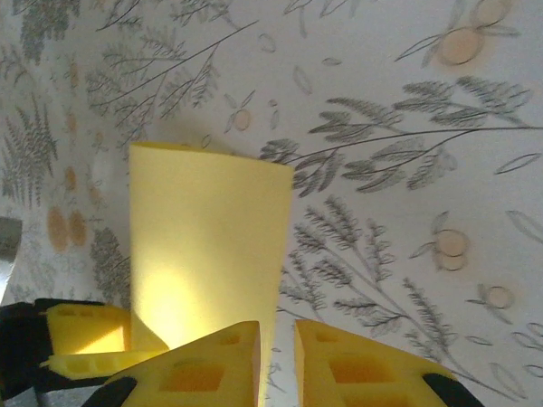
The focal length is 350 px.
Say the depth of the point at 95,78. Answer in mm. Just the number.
235
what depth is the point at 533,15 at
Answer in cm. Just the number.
9.3
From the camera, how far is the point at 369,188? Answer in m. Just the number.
0.127
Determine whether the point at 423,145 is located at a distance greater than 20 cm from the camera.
Nope.
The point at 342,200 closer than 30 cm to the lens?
Yep.
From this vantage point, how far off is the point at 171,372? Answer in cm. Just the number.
6.6
